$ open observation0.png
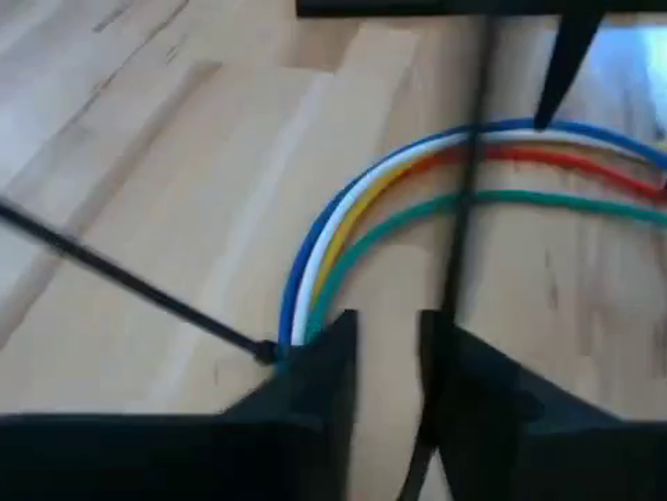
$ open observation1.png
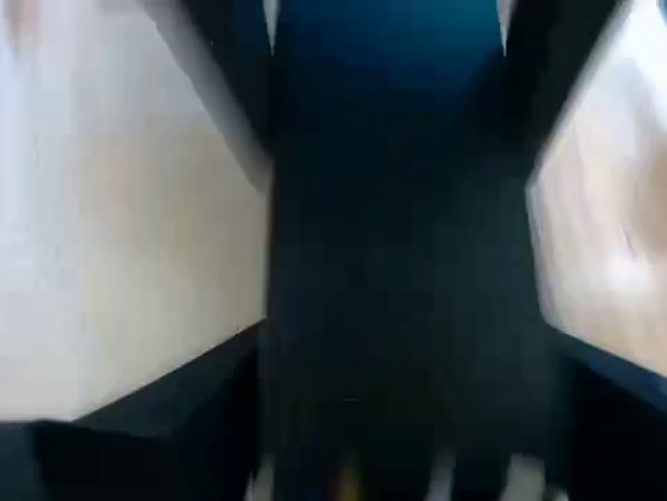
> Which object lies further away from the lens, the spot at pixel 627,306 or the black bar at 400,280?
the spot at pixel 627,306
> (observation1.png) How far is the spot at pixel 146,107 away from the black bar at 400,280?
10.9 centimeters
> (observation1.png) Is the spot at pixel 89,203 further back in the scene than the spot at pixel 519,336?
yes
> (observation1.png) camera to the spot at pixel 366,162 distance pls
8.2 centimeters
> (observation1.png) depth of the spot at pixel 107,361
11.7 centimeters
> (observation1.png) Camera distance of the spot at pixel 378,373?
7.0 centimeters
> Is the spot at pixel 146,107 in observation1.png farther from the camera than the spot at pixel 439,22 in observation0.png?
no
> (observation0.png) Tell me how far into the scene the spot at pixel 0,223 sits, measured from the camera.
21.0 centimeters
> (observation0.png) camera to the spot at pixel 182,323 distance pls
17.2 centimeters
